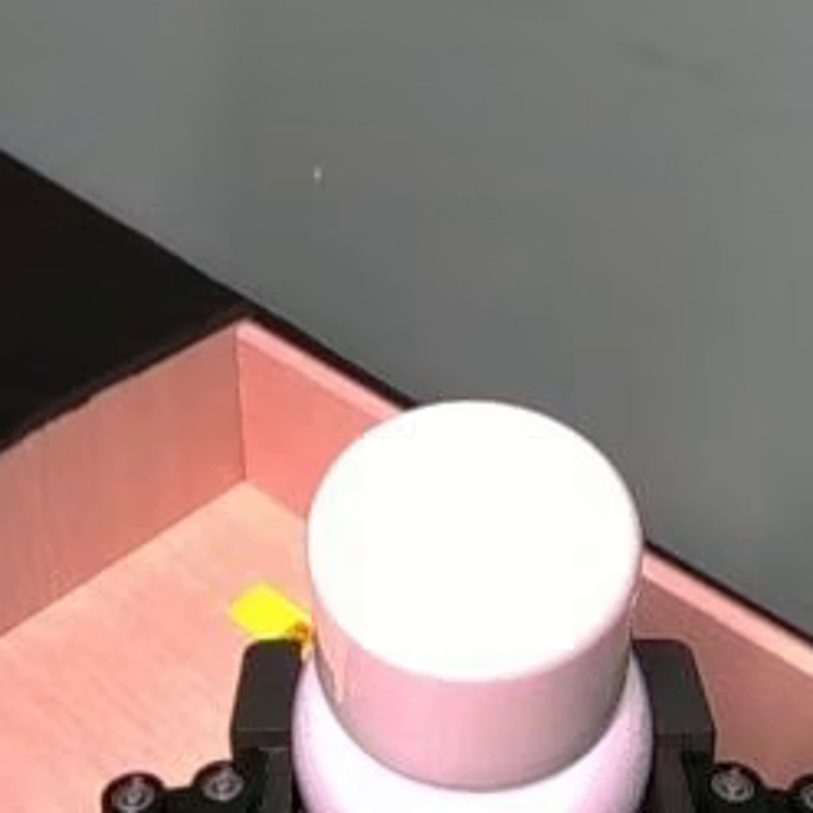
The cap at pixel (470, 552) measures 31 millimeters across.
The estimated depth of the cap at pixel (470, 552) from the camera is 126 millimeters.
